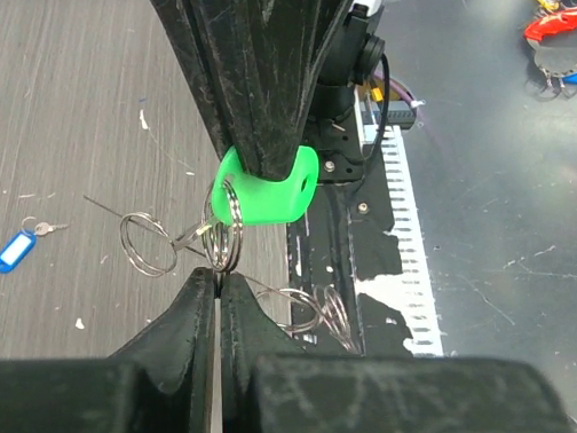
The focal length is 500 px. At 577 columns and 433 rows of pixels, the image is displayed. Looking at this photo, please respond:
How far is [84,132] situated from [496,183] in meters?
0.437

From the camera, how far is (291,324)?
0.449 metres

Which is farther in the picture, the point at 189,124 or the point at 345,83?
the point at 189,124

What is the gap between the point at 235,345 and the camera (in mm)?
87

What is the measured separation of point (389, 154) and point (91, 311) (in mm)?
339

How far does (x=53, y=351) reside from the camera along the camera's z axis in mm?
413

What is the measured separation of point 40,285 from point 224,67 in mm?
417

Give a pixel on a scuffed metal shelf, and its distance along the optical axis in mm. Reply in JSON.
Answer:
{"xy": [539, 229], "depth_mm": 509}

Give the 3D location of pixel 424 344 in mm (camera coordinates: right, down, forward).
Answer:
(115, 111, 446)

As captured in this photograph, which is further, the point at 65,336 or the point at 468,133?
the point at 468,133

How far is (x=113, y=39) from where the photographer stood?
59.0 cm

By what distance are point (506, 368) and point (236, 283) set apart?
0.095 m

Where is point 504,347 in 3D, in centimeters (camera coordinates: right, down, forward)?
(18.3, 11.3, 45.0)

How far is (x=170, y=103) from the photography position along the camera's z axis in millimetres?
548

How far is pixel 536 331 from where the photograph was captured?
0.460 m

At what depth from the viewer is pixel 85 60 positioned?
1.873 ft

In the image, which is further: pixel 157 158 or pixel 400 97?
pixel 400 97

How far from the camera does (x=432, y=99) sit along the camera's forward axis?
577 mm
